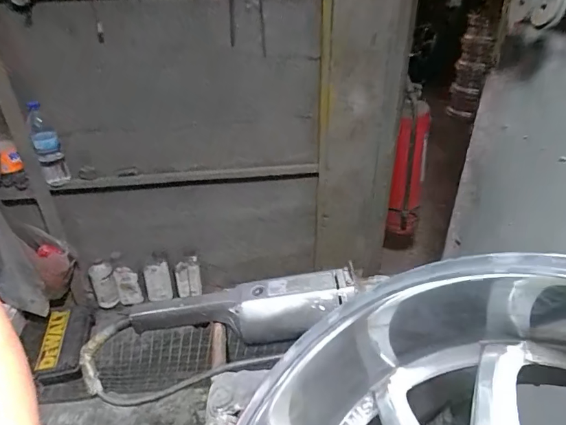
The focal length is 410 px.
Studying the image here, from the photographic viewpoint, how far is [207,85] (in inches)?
50.49

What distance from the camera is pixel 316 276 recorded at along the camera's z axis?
0.626 metres

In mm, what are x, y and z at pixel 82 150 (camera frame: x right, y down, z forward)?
(-597, -185, 1228)

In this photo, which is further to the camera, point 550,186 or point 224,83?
point 224,83

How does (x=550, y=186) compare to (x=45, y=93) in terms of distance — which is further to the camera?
(x=45, y=93)

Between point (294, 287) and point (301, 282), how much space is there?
14 millimetres

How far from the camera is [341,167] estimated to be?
141.3cm

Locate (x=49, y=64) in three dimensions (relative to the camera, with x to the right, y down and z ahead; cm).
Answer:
(-62.7, -39.8, 110.8)

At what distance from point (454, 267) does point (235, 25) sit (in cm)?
102.8

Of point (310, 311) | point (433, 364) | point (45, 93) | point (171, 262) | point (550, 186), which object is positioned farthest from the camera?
point (171, 262)

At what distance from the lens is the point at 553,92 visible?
64.2cm

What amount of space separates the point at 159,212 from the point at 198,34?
0.616m

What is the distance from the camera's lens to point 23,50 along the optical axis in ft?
3.522

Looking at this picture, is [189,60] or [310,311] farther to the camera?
[189,60]

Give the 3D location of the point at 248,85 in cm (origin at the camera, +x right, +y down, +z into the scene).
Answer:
(-10.7, -39.2, 127.5)

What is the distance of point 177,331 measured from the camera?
1414mm

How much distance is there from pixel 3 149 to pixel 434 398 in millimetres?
1239

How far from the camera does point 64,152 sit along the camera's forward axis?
1.219 metres

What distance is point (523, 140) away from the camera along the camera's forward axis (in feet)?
2.378

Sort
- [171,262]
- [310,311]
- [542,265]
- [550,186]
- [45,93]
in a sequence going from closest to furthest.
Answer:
[542,265], [310,311], [550,186], [45,93], [171,262]

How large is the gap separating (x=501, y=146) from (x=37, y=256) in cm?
133.4

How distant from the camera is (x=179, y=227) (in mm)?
1475

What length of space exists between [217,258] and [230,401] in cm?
101.1
